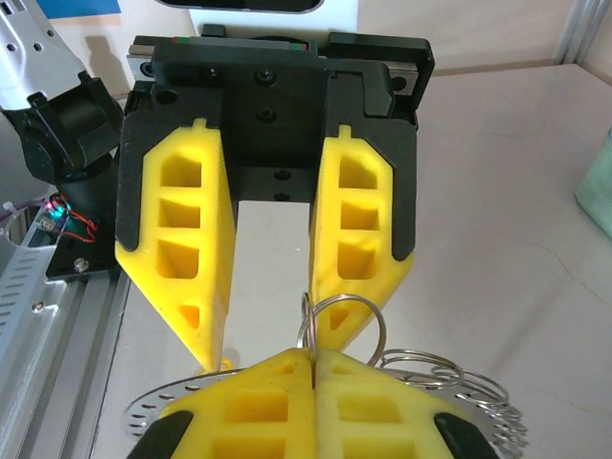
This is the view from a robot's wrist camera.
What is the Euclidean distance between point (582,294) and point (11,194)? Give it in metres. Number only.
0.635

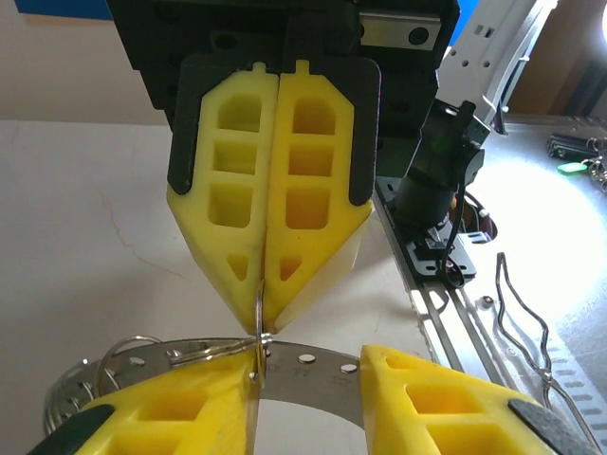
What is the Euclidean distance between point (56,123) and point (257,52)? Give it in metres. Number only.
0.598

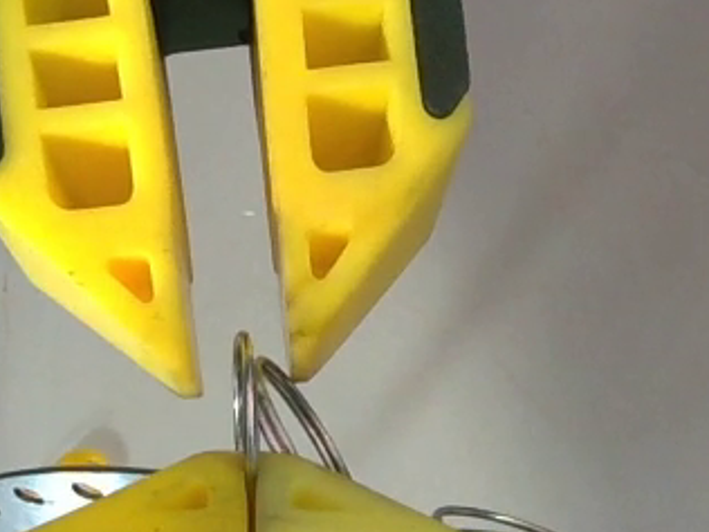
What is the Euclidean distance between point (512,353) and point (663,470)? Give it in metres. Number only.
0.065

